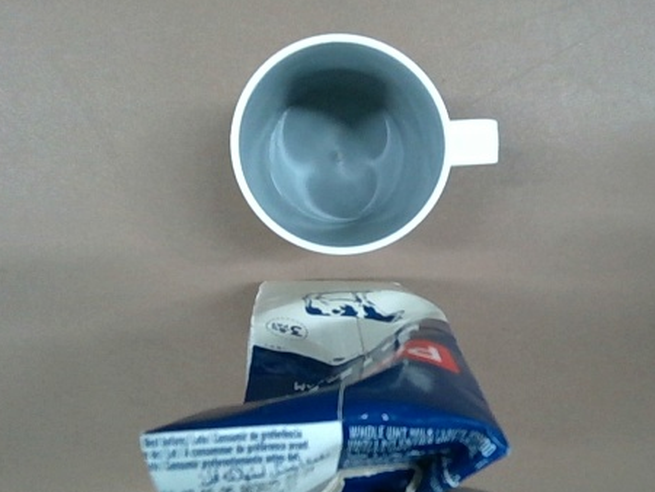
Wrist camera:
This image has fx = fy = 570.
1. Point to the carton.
(x=338, y=414)
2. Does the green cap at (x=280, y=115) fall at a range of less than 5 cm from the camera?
not found
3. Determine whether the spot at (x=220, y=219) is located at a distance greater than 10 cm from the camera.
yep
